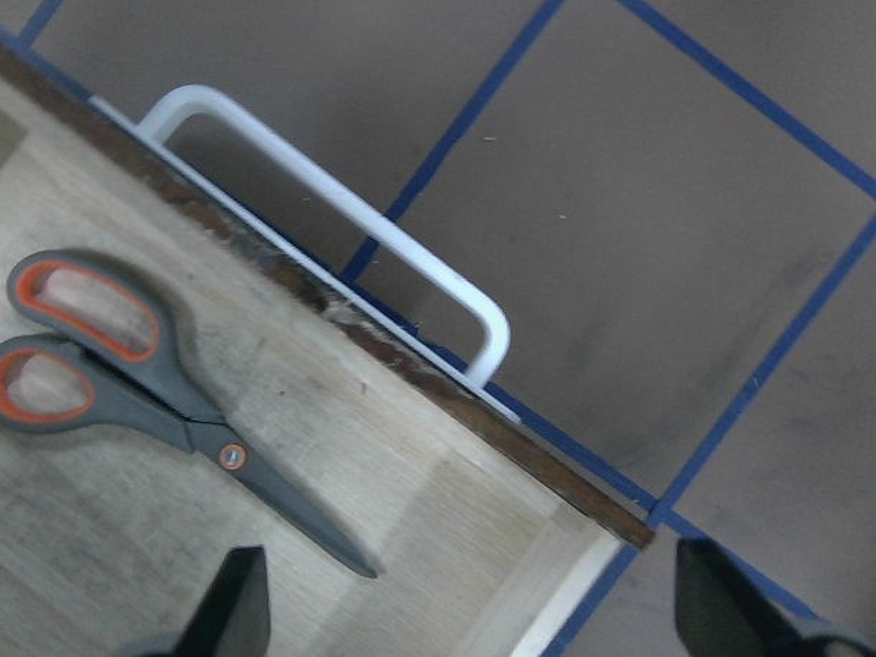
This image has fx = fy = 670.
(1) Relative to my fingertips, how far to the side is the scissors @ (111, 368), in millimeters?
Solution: left: 142
